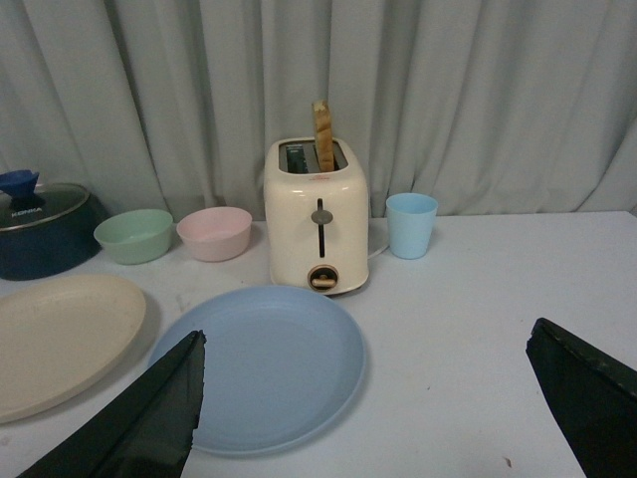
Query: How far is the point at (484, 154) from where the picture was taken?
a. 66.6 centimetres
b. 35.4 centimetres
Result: a.
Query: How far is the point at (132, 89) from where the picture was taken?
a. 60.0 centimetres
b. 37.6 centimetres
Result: a.
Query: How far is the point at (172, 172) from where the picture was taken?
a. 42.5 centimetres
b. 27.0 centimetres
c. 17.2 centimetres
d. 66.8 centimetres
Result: d.
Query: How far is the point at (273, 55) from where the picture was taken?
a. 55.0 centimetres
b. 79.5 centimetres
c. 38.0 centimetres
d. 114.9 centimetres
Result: a.
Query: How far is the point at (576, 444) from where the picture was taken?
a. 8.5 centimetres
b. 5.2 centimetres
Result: a.
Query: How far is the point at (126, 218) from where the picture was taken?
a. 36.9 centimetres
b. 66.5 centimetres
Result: b.
